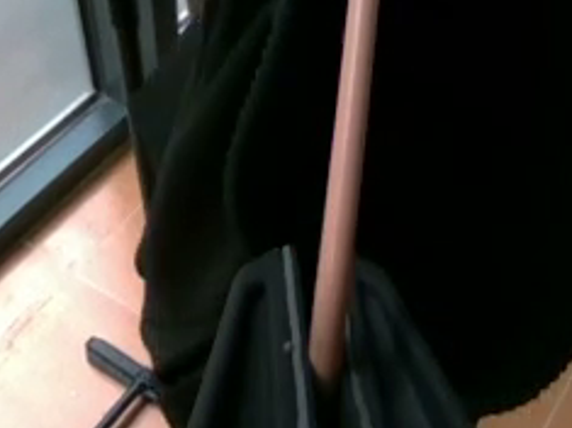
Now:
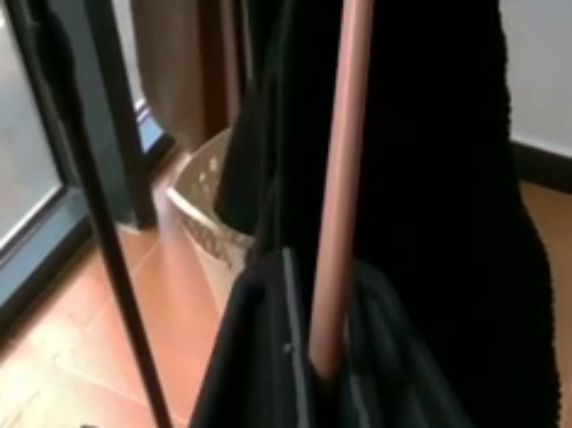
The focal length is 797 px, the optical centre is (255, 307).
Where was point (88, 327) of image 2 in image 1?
[106, 239]
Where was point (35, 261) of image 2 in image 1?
[57, 163]
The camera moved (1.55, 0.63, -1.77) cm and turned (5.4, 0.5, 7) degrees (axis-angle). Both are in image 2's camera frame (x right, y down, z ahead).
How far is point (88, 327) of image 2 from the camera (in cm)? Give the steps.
In image 1: (106, 239)
Lens distortion: small
Without the rotation = (106, 239) rotated by (-5.4, -0.5, -7) degrees = (97, 333)
Shift in x = 97 − 88 = 9 px, too small to triangulate
Depth by eye ≈ 164.4 cm
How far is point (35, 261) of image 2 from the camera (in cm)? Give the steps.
In image 1: (57, 163)
Lens distortion: small
Without the rotation = (57, 163) rotated by (-5.4, -0.5, -7) degrees = (40, 264)
Shift in x = 40 − 35 = 5 px, too small to triangulate
Depth by eye ≈ 165.1 cm
